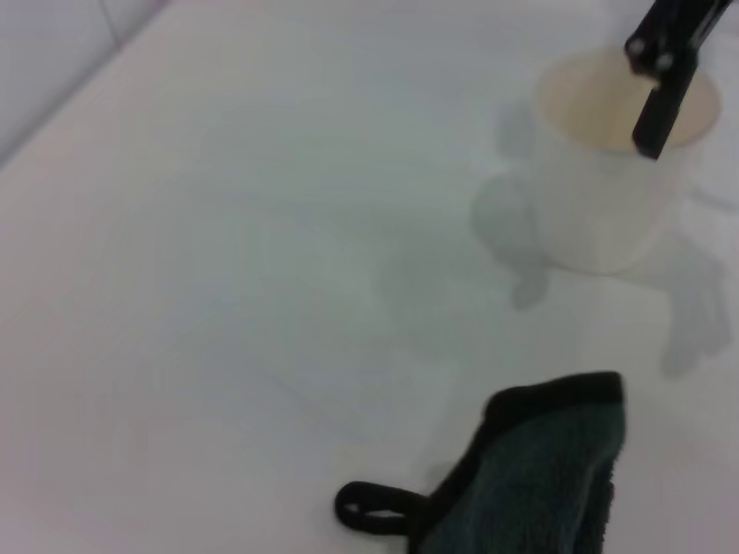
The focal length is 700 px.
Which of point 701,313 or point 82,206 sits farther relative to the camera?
point 82,206

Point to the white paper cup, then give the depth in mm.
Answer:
(612, 173), 273 mm

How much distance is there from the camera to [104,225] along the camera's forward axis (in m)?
0.371

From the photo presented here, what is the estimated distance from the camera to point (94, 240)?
365 millimetres

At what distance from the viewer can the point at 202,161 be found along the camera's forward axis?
1.308 ft

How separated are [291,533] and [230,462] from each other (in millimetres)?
39

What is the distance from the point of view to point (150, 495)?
0.906 ft

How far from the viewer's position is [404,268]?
0.339 m

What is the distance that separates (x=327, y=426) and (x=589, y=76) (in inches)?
7.15

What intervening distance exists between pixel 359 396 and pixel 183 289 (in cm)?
10.6

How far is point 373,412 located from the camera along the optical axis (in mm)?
292

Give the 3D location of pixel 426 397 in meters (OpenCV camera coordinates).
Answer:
(0.027, 0.049, 0.295)

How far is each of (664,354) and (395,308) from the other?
0.382ft

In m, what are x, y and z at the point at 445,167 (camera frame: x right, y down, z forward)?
(0.045, -0.061, 0.382)

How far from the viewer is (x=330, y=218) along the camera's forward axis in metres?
0.364

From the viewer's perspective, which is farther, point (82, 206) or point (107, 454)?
point (82, 206)

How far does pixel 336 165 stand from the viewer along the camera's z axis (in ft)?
1.276

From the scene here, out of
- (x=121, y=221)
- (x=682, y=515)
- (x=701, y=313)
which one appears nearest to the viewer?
(x=682, y=515)
